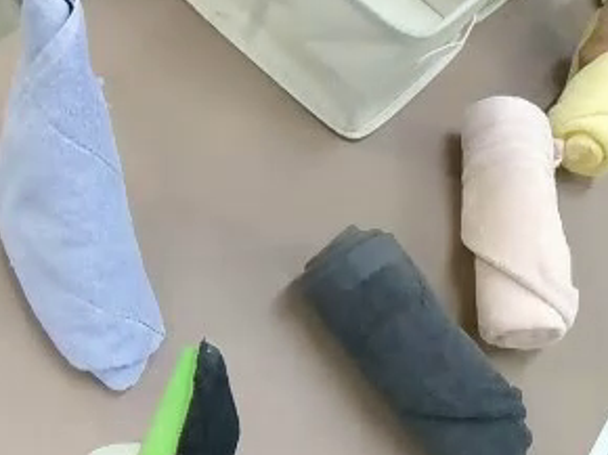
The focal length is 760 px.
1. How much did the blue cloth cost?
Can't tell from the photo
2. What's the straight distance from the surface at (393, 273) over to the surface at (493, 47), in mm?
366 millimetres
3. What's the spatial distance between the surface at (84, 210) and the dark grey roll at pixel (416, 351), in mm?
235 millimetres
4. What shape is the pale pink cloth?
A rolled-up cylinder
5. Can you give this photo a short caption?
Rolled cloths scattered on a brownish surface
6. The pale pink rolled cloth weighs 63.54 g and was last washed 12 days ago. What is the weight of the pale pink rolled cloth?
The pale pink rolled cloth weighs 63.54 g.
